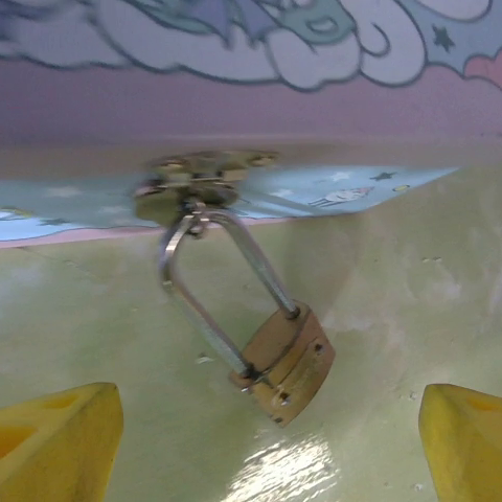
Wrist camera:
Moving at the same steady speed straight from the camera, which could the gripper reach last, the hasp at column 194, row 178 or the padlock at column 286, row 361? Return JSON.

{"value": "the padlock"}

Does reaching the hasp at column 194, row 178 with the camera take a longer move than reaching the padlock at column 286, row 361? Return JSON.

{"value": "no"}

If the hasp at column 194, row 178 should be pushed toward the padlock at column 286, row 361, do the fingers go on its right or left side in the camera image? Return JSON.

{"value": "left"}

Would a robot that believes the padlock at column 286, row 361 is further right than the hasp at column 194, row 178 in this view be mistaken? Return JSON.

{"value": "no"}

